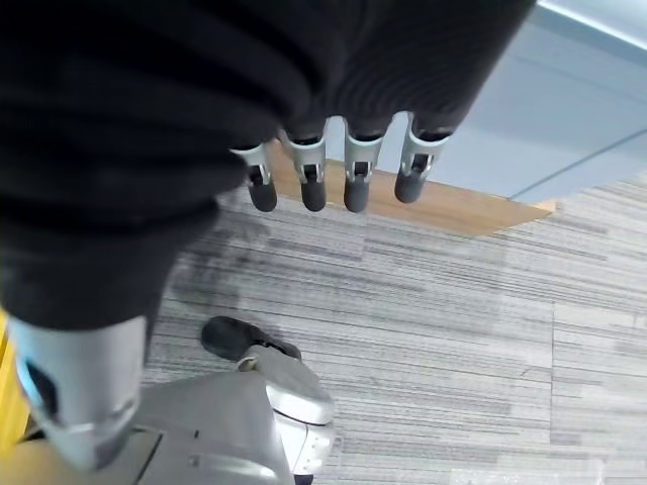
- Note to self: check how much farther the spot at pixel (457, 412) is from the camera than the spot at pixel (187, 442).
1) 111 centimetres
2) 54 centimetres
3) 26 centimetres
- 2) 54 centimetres
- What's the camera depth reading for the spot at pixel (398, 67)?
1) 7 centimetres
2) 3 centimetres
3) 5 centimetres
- 1) 7 centimetres
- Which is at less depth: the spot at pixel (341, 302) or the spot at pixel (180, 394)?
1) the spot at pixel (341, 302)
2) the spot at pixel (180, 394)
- 2) the spot at pixel (180, 394)
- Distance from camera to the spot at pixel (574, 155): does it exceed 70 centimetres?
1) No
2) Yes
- 1) No
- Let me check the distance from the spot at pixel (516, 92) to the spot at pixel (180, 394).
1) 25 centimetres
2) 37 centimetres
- 2) 37 centimetres
